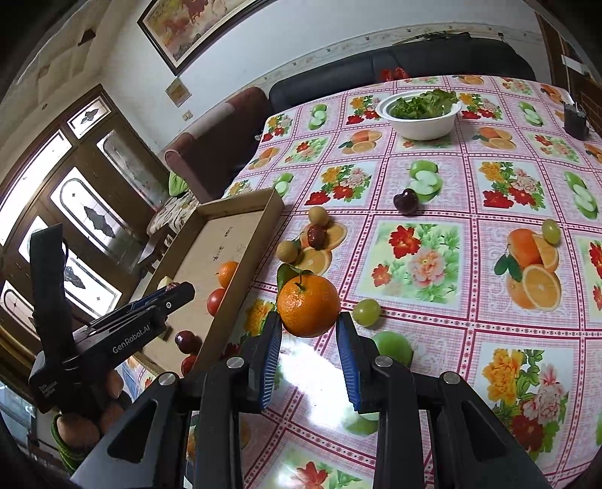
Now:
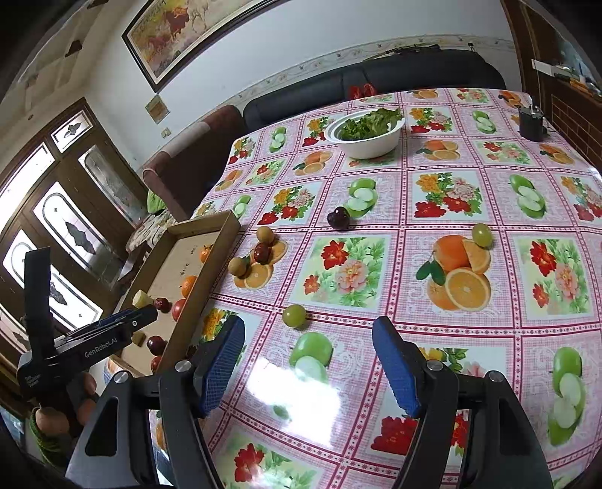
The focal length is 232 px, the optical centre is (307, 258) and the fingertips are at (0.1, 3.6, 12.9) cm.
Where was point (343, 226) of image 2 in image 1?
[411, 210]
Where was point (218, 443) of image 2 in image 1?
[269, 461]
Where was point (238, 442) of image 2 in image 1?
[295, 460]
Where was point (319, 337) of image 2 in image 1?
[396, 338]
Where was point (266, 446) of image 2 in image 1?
[330, 465]
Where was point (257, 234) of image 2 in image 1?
[308, 215]
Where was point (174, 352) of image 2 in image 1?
[213, 350]
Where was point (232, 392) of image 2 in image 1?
[287, 402]
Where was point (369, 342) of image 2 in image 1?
[453, 343]
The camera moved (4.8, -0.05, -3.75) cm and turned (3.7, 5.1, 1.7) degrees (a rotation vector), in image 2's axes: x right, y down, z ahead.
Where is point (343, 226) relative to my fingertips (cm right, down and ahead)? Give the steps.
Match in image 1: (411, 210)
Lens distortion: too large to triangulate
Depth by eye ≈ 28.2 cm
Right of the camera ≈ 4.5 cm
Down from the camera ≈ -4.0 cm
Offset = (right, down, depth) − fingertips = (4.5, -4.0, 28.2) − (0.1, 3.6, 12.9) = (4.4, -7.6, 15.3) cm
Between the fingers? no
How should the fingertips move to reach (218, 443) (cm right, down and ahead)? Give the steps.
Match in image 1: (269, 461)
Lens distortion: large, but it mostly cancels out here
Without the rotation = (269, 461) rotated by (-3.7, -5.1, -1.7) degrees = (251, 495)
Shift in y = 495 − 443 = 52 px
Pixels from centre = 495 − 258 = 237 px
Depth = (focal length × move down − pixels from centre × move ahead) / shift = (232 × (-0.05) − 237 × (-3.75)) / 52 = (-11.6 − (-888.75)) / 52 = 877.15 / 52 = 16.9 cm
Right of the camera ≈ -9.1 cm
Down from the camera ≈ 19.1 cm
Offset = (right, down, depth) − fingertips = (-9.1, 19.1, 16.9) − (0.1, 3.6, 12.9) = (-9.2, 15.5, 4.0) cm
Between the fingers? no
